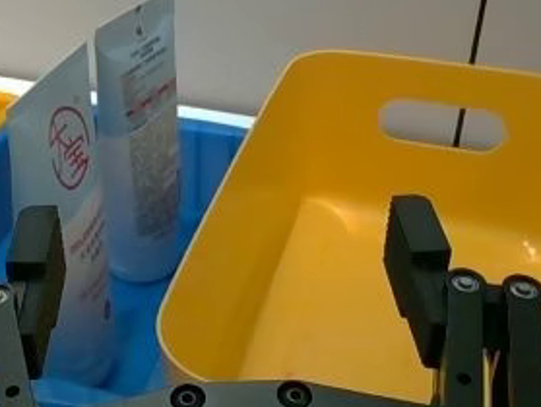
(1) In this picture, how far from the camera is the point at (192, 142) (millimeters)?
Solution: The camera is 511 millimeters from the point at (192, 142).
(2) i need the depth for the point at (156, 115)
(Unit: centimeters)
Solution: Its depth is about 42.0 centimeters.
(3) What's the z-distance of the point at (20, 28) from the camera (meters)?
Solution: That's 0.684 meters.
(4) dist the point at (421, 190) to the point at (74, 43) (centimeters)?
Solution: It's about 34.7 centimeters.
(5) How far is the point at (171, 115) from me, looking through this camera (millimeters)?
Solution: I'd estimate 435 millimeters.
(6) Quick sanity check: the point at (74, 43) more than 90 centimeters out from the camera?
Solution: No.
